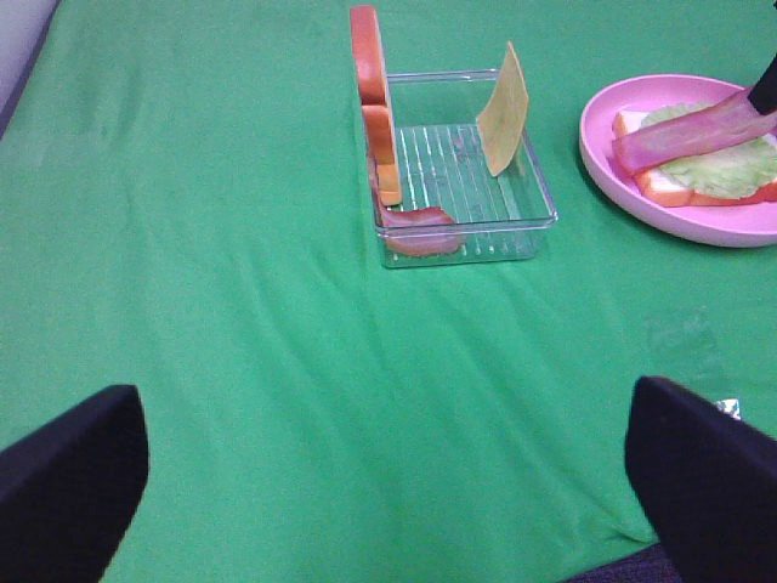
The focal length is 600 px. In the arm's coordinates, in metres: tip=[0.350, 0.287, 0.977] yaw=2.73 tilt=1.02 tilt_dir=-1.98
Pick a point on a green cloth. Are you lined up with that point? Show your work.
Green cloth: pixel (362, 422)
Spot straight below the gripper: below the picture
Error right in the picture ≈ -0.008 m
Error up in the picture ≈ 0.106 m
Picture right, in the arm's axes = (cos(yaw), sin(yaw)) = (cos(2.73), sin(2.73)) = (-0.916, 0.400)
Picture up, in the arm's axes = (-sin(yaw), cos(yaw)) = (-0.400, -0.916)
Move = error right × picture right + error up × picture up = -0.008 × (-0.916, 0.400) + 0.106 × (-0.400, -0.916) = (-0.035, -0.100) m
New position = tip + move = (0.350, 0.287) + (-0.035, -0.100) = (0.315, 0.187) m
Distance to move = √((-0.035)² + (-0.100)²) = 0.106 m
Lined up (within 0.02 m)? 0.106 ≥ 0.02, so no
